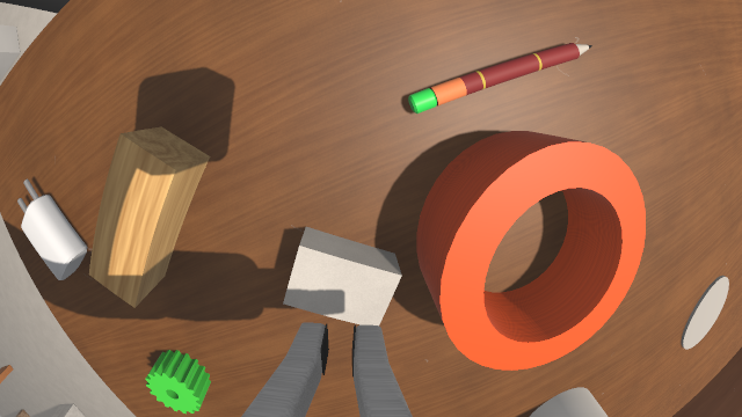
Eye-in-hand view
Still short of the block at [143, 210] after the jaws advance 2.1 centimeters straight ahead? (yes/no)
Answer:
no
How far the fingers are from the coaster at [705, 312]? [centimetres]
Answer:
41.2
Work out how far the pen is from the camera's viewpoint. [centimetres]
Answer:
13.4
